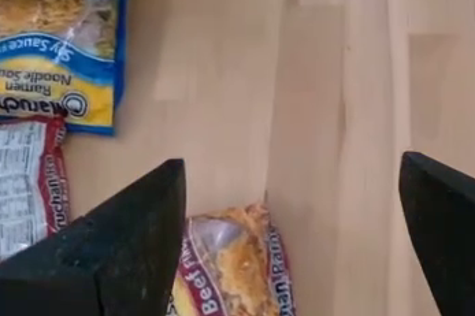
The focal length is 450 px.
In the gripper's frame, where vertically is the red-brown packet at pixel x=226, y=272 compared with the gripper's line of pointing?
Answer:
down by 0.127 meters
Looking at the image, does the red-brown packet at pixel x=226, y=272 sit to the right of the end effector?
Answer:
no
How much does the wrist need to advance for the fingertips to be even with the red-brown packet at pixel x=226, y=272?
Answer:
0.115 meters
